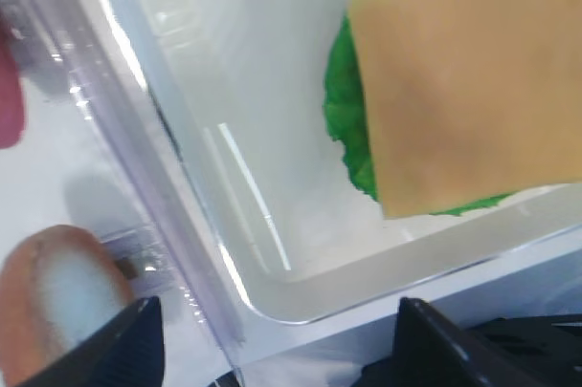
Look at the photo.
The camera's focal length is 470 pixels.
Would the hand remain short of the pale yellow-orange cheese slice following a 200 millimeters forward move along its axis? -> no
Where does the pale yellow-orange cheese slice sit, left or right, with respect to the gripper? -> right
